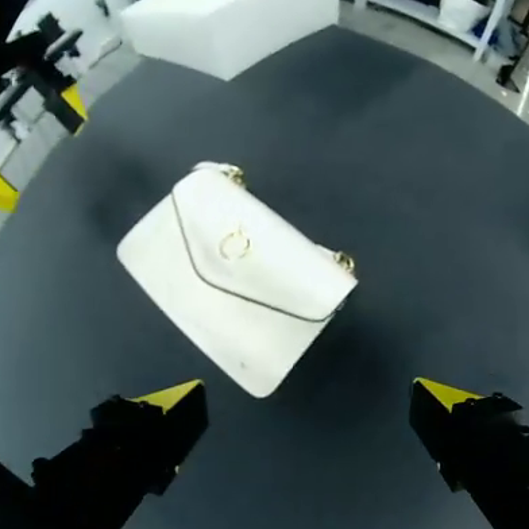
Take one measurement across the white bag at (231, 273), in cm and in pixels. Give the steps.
Actual span ≈ 13.0 cm
Endpoints: (184, 333), (278, 215)
Span in pixels = √((278 − 184)² + (333 − 215)²) = 151 px
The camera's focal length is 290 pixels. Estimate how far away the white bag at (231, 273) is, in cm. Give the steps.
Distance from the camera = focal length × actual span ÷ span in pixels = 290 × 13.0 ÷ 151 = 25.0 cm
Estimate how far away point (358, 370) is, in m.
0.264
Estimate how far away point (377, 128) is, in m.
0.341
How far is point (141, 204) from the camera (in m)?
0.321
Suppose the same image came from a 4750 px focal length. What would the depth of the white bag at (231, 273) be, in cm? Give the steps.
Distance from the camera = focal length × actual span ÷ span in pixels = 4750 × 13.0 ÷ 151 = 408.9 cm
